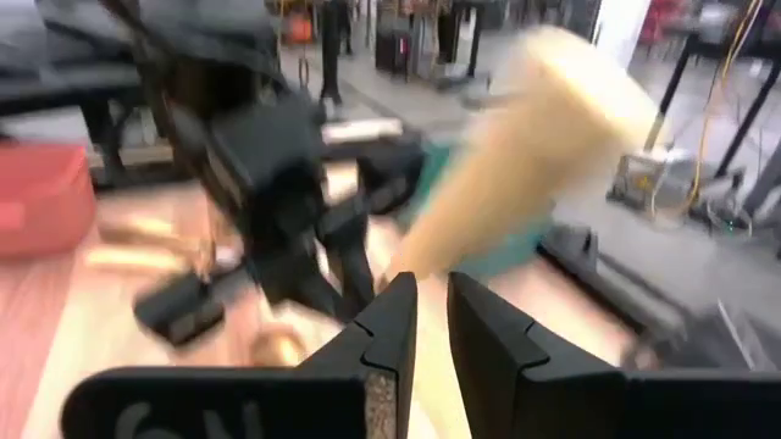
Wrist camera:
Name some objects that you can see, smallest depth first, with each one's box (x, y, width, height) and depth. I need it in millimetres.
1. round wooden object: [250, 326, 58, 41], 312 mm
2. red bin: [0, 143, 95, 116], 401 mm
3. teal bin: [398, 141, 152, 139], 446 mm

